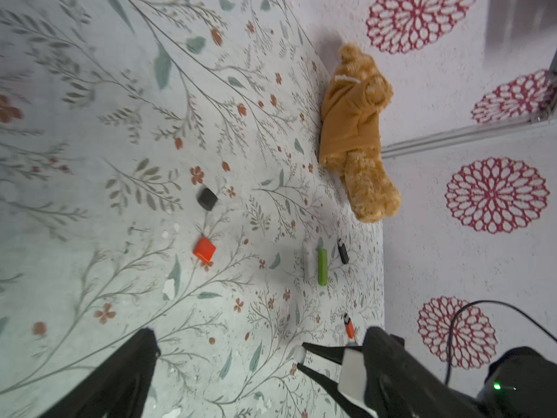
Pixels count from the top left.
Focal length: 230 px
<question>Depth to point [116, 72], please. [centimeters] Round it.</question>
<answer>About 17 cm.</answer>
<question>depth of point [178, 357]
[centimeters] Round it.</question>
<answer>About 20 cm.</answer>
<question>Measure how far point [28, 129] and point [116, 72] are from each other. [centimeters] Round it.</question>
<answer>Somewhere around 7 cm.</answer>
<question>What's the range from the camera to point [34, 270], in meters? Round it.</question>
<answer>That's 0.13 m.</answer>
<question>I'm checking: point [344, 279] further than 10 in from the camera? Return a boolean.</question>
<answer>True</answer>
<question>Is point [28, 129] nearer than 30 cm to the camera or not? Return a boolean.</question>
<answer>True</answer>
